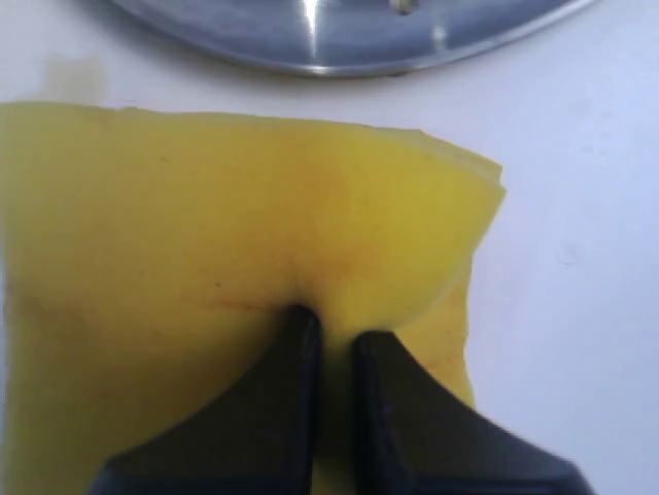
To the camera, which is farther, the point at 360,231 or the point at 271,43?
the point at 271,43

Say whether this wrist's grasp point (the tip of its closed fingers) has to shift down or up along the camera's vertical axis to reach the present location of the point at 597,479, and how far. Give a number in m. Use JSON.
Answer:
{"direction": "down", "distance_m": 0.052}

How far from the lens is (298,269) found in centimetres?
13.0

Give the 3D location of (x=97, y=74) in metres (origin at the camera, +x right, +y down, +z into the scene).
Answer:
(-0.078, -0.052, 0.174)

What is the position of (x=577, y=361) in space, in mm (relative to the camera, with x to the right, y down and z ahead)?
(83, 45, 171)

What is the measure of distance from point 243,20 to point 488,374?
141 mm

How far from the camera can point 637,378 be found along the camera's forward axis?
0.170 metres

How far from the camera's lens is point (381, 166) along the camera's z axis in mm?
134

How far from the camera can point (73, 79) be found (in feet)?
0.572

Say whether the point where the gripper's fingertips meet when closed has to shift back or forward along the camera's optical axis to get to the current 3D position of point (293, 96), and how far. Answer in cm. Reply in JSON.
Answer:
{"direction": "forward", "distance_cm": 5.0}

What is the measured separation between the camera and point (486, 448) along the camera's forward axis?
61mm

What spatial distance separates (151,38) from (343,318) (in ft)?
0.396

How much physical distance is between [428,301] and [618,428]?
0.299 feet

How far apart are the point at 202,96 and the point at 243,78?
0.015m

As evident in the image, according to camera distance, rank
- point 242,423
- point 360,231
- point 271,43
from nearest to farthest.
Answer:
1. point 242,423
2. point 360,231
3. point 271,43

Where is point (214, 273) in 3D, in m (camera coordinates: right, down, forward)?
(-0.030, 0.012, 0.135)

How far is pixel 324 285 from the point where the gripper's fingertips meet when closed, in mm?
20

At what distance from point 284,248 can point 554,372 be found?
4.15 inches

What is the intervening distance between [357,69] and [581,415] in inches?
5.37

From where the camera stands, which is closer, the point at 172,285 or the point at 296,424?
the point at 296,424

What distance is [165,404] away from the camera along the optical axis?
135 mm

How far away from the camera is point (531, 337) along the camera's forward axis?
0.170 m

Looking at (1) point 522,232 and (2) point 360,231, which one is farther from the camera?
(1) point 522,232

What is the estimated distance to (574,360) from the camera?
171 mm

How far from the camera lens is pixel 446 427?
67mm

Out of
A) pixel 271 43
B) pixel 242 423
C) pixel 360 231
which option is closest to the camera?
pixel 242 423

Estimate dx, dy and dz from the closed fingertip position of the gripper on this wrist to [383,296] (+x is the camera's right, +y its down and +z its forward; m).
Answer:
(0.012, -0.017, 0.005)
